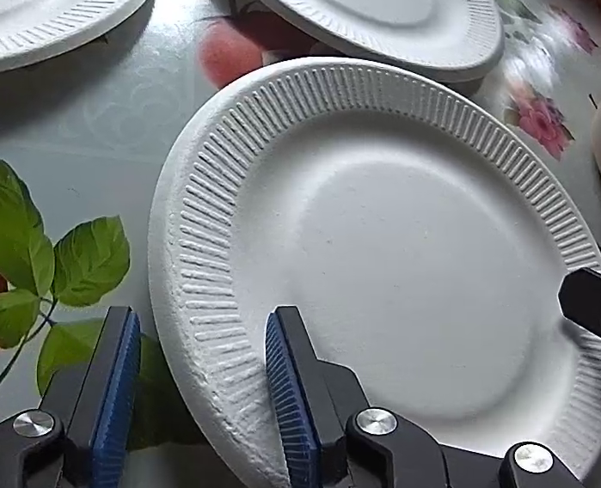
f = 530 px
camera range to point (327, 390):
9.4cm
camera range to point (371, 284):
16.2cm
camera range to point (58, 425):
7.4cm
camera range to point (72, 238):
13.8cm
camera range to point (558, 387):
16.3cm
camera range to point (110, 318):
11.2cm
